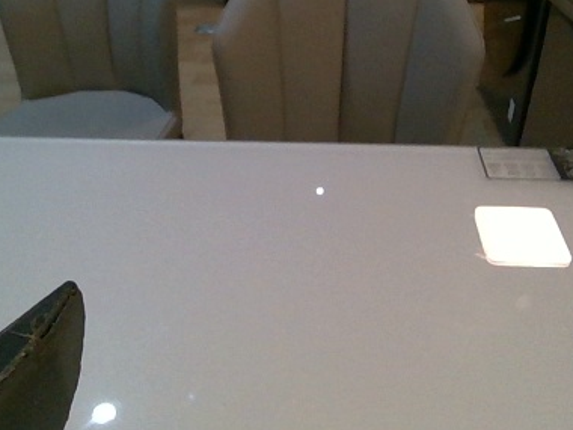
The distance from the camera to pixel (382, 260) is 63.9cm.
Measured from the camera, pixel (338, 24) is 103.2cm away.
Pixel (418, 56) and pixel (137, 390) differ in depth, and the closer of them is pixel (137, 390).
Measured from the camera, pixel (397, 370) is 52.2cm away.
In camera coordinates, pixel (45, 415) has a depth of 8.8cm.
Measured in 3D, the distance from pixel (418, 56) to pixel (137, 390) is 74.5cm.
